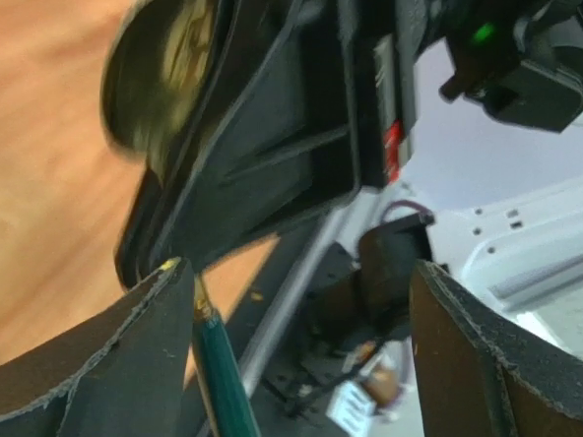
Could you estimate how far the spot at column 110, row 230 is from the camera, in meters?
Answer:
Maybe 0.497 meters.
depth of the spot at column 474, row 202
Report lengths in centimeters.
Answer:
The camera is 86.1 centimeters from the spot at column 474, row 202.
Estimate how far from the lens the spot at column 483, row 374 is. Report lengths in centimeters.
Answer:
Its depth is about 8.7 centimeters.
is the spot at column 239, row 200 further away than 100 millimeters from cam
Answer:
Yes.
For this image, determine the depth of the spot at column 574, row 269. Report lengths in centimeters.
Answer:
I'd estimate 50.3 centimeters.
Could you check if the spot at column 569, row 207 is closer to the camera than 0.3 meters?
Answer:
No.
